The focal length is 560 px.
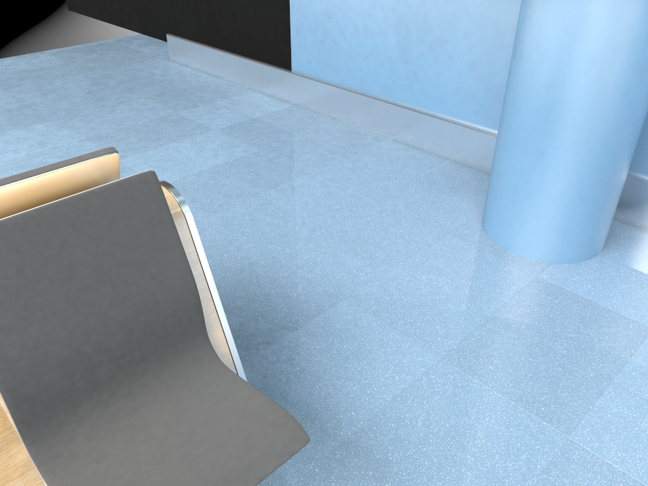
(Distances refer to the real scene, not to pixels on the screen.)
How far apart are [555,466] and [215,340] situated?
1.09 m

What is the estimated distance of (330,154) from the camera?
3.63m

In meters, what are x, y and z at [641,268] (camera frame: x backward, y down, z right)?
(-2.57, 0.12, 1.45)

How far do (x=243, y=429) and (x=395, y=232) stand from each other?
5.52 feet

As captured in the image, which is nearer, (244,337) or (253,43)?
(244,337)

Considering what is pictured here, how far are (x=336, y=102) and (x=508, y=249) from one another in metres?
1.93

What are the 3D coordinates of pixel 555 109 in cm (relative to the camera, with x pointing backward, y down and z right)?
(-226, -54, 93)

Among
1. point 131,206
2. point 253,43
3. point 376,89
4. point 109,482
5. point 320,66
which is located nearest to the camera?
point 109,482

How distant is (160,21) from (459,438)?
5.70 m

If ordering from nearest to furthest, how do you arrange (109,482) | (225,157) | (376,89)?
(109,482) < (225,157) < (376,89)

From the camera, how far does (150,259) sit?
4.49 ft

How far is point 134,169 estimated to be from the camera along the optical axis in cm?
344

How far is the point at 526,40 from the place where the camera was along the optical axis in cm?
227

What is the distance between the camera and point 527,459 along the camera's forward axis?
172cm

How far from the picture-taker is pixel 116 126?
13.2ft

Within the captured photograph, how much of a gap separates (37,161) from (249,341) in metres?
2.24

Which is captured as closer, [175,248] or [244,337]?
[175,248]

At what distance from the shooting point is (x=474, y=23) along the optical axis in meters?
3.12

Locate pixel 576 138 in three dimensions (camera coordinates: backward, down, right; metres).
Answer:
(-2.27, -0.42, 1.02)

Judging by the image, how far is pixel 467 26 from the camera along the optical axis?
316 centimetres

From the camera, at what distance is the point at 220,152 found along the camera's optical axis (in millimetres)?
3650

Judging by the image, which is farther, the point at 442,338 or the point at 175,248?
the point at 442,338

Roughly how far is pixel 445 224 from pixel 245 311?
118 centimetres
